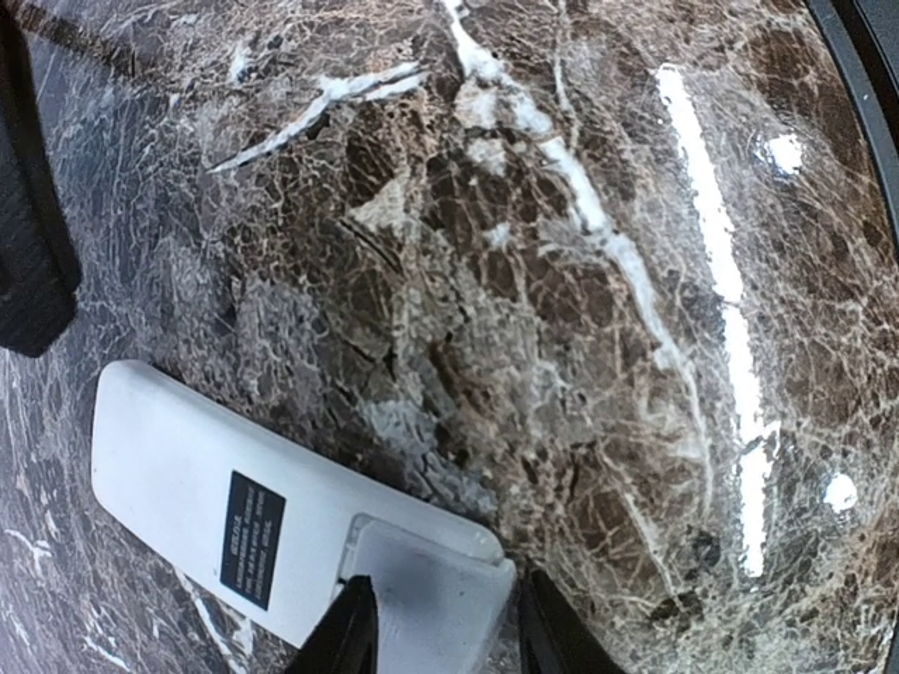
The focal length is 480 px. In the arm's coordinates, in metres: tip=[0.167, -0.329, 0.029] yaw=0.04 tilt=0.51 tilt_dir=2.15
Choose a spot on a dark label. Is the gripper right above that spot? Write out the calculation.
Dark label: at (254, 506)
Spot straight below the gripper: (449, 593)
Error right in the image ~ -0.049 m
Error up in the image ~ 0.015 m
Image right, in the arm's axes = (cos(yaw), sin(yaw)) = (cos(0.04), sin(0.04)) = (0.999, 0.040)
Image up, in the arm's axes = (-sin(yaw), cos(yaw)) = (-0.040, 0.999)
Move = error right * image right + error up * image up = -0.049 * (0.999, 0.040) + 0.015 * (-0.040, 0.999) = (-0.050, 0.013) m
New position = tip + move = (0.167, -0.329) + (-0.050, 0.013) = (0.117, -0.316) m
Length of the move = sqrt((-0.050)**2 + 0.013**2) = 0.052 m
Lined up (within 0.02 m)? 0.052 >= 0.02, so no
